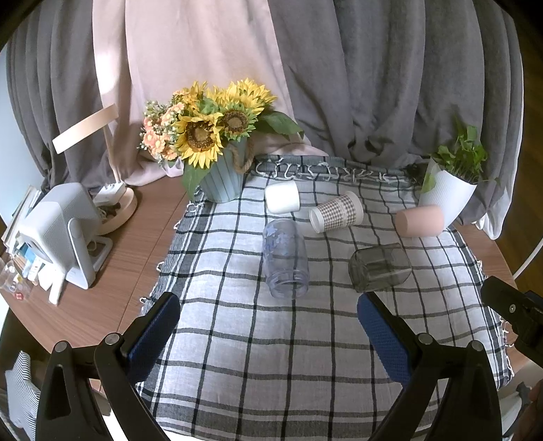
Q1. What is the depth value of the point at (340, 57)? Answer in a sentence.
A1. From where the picture was taken, the point at (340, 57) is about 350 mm away.

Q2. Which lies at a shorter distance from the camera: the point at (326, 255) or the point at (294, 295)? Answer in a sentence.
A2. Looking at the point at (326, 255) and the point at (294, 295), the camera sits closer to the point at (294, 295).

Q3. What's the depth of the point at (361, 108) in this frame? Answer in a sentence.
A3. The depth of the point at (361, 108) is 454 mm.

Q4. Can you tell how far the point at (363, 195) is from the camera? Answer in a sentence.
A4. The point at (363, 195) is at a depth of 529 mm.

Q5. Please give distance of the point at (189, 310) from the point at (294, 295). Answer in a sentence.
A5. The distance separating the point at (189, 310) and the point at (294, 295) is roughly 170 mm.

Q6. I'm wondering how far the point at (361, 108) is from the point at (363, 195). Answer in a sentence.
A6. The point at (363, 195) and the point at (361, 108) sit about 227 mm from each other.

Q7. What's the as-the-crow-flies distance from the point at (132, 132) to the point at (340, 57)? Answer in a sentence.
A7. The distance of the point at (132, 132) from the point at (340, 57) is about 612 mm.

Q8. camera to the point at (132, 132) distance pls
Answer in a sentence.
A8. From the look of it, the point at (132, 132) is 534 mm from the camera.

